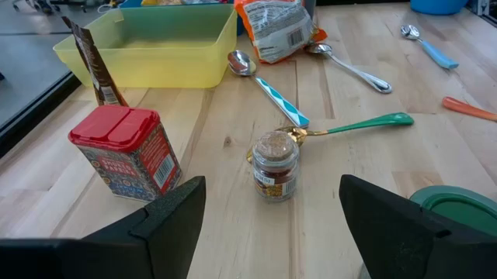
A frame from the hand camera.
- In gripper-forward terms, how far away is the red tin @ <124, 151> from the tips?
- 7.8 cm
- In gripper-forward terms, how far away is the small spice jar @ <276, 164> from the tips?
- 8.6 cm
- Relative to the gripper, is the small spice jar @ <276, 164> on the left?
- no
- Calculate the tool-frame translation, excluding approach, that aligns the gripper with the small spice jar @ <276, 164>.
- right by 1.0 cm and down by 3.0 cm
